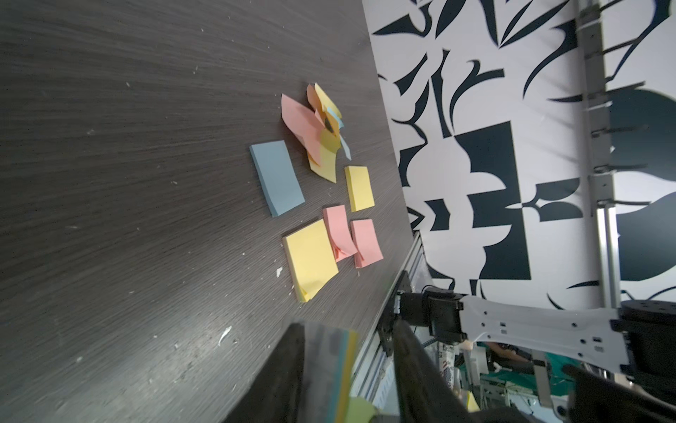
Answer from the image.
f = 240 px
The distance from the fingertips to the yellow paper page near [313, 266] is 8.3 inches.
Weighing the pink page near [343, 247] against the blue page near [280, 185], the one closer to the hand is the blue page.
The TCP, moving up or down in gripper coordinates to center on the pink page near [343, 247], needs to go 5.2 inches down.
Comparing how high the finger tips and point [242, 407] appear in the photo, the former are higher.
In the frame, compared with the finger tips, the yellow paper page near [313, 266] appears higher.
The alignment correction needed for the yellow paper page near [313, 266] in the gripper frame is 1.5 inches left and 4.5 inches down.
